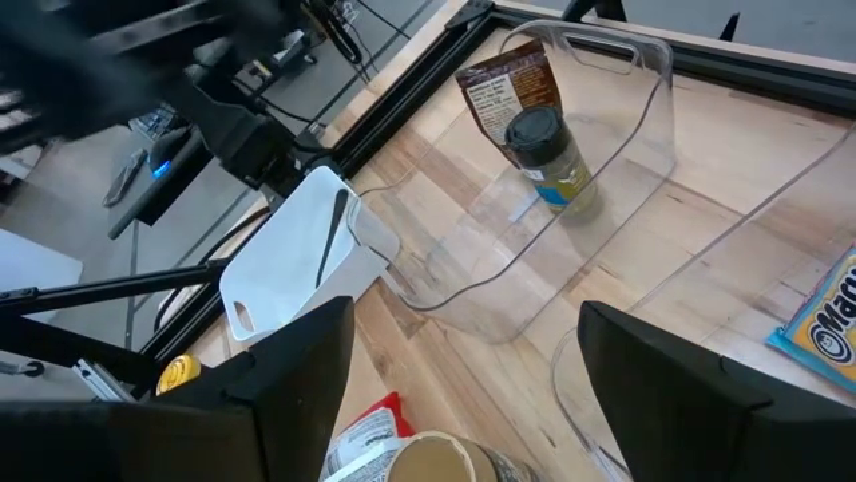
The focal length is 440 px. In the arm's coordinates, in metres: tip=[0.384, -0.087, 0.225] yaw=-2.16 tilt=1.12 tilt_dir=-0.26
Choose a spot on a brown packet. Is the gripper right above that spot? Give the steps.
Brown packet: pixel (506, 85)
Where the gripper would land: (657, 471)
Offset right in the picture ≈ -0.016 m
Offset up in the picture ≈ 0.281 m
Picture right, in the arm's axes = (cos(yaw), sin(yaw)) = (cos(-2.16), sin(-2.16)) = (-0.556, -0.831)
Picture up, in the arm's axes = (-sin(yaw), cos(yaw)) = (0.831, -0.556)
Move = offset right × picture right + offset up × picture up = -0.016 × (-0.556, -0.831) + 0.281 × (0.831, -0.556) = (0.242, -0.143) m
Target = tip + move = (0.384, -0.087) + (0.242, -0.143) = (0.626, -0.230) m
Distance to move = √(0.242² + (-0.143)²) = 0.281 m
Lined up (within 0.02 m)? 0.281 ≥ 0.02, so no
